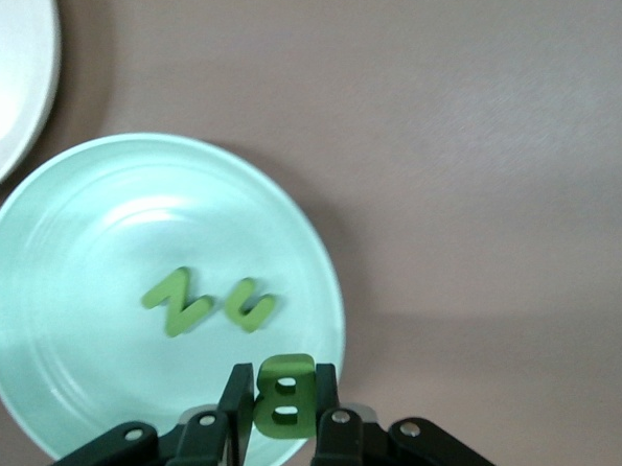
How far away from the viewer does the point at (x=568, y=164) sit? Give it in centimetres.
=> It's roughly 20.8 centimeters from the lens.
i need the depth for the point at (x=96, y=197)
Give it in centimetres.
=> Approximately 22.4 centimeters.
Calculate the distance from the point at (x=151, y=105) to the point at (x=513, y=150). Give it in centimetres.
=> approx 19.7 centimeters
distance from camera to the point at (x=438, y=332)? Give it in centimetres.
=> 22.6 centimeters or so.
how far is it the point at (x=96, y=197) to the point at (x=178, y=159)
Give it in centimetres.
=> 5.6 centimeters
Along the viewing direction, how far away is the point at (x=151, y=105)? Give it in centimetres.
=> Roughly 22.4 centimeters.
